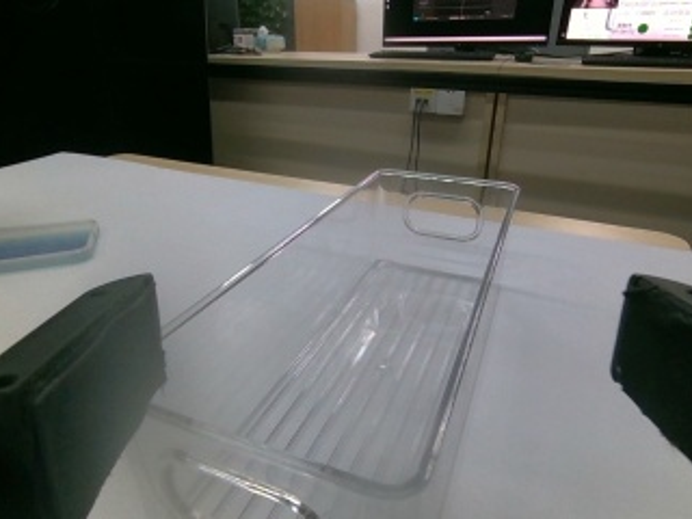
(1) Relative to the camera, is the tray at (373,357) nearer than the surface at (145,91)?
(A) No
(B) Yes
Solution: B
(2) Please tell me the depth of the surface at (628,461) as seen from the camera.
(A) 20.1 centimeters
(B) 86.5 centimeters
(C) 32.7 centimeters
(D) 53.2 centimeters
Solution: A
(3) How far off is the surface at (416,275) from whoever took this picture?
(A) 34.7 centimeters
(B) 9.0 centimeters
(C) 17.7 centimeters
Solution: A
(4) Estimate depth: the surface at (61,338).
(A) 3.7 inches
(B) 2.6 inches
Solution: B
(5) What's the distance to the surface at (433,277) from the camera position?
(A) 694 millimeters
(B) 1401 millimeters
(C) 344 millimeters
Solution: C
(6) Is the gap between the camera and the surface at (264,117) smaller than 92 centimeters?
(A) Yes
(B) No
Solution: B
